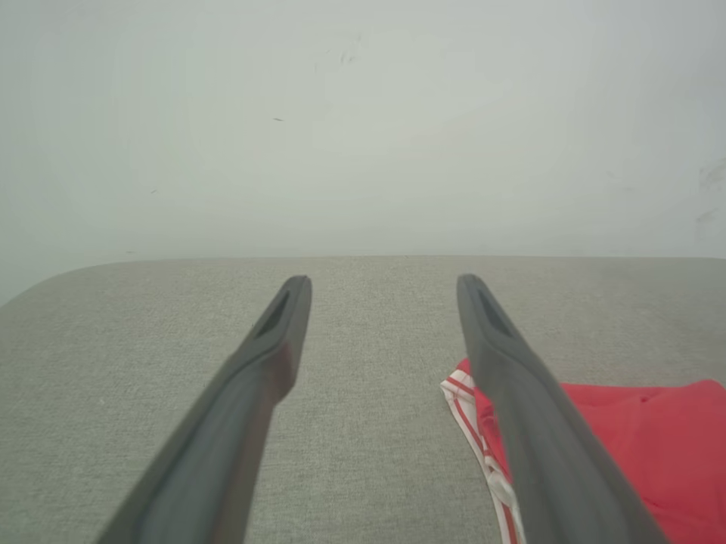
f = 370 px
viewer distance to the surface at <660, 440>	21.3 centimeters.
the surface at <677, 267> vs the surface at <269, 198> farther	The surface at <269, 198>.
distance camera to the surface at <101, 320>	37.3 centimeters.
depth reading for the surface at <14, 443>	25.3 centimeters.
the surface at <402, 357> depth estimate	31.8 centimeters.
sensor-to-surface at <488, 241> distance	69.4 centimeters.
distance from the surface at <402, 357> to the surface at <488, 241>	44.9 centimeters.
